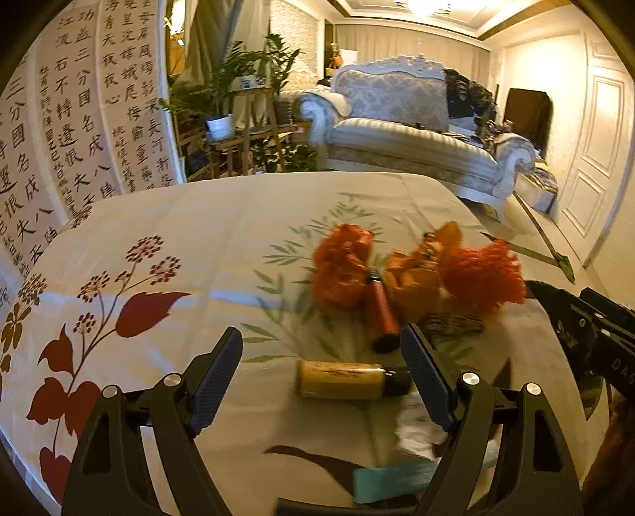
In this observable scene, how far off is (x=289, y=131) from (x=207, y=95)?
0.582 metres

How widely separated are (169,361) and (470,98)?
8.271ft

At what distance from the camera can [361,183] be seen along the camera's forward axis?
1.222 ft

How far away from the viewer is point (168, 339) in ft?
0.537

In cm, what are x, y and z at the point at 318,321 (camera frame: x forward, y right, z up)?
(18.6, -0.2, -4.2)

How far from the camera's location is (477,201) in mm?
1554

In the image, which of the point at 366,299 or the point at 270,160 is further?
the point at 270,160

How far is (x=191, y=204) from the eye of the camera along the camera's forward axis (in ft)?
1.072

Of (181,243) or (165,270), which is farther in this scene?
(181,243)

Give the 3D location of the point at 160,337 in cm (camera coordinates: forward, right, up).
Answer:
(16.5, -13.4, -5.9)

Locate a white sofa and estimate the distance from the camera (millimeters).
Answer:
(409, 131), 1431 millimeters

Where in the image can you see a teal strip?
(393, 480)

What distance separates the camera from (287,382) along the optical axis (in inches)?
5.84

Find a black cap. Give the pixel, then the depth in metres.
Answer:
(396, 382), 0.129 metres

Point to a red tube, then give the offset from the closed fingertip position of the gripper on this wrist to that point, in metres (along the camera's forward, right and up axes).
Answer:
[381,314], offset (0.035, 0.043, 0.002)

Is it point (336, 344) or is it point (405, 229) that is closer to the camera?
point (336, 344)

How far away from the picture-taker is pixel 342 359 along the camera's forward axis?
0.532ft

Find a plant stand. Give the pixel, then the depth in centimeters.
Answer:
(247, 140), 121.1 centimeters

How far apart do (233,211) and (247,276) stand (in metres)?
0.130

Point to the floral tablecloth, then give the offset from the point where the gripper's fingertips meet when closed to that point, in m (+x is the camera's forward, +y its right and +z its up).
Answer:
[191,222], offset (0.158, -0.172, 0.094)

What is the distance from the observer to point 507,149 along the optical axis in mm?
1212

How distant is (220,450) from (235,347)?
0.265 feet

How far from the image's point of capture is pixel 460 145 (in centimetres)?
135.1
